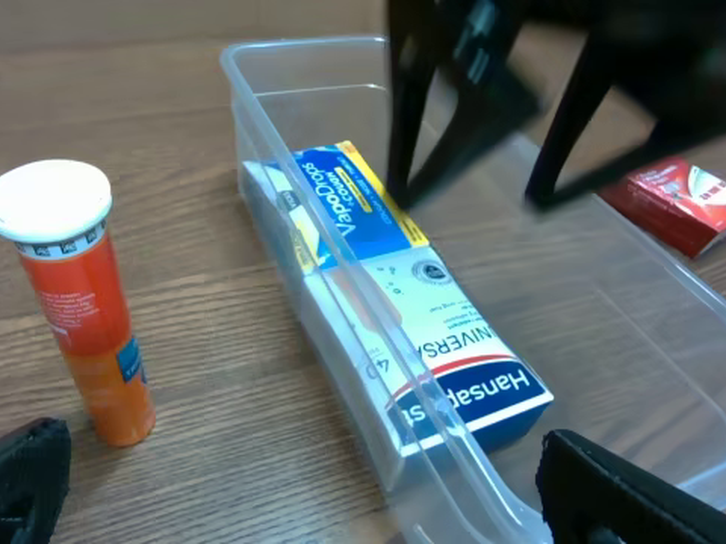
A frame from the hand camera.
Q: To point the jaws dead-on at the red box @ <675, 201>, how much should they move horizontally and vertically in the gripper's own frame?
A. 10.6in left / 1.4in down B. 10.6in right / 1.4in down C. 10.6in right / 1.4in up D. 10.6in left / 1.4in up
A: B
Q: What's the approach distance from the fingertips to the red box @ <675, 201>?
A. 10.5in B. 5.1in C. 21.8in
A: A
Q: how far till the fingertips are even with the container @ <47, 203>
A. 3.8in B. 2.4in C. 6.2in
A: B
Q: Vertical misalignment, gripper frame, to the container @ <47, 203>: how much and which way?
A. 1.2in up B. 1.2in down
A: A
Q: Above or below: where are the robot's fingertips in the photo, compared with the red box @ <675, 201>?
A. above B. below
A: B
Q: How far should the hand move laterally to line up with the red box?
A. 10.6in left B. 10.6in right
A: B
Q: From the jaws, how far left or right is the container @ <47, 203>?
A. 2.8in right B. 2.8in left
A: B
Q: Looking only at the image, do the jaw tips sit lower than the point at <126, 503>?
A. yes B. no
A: B
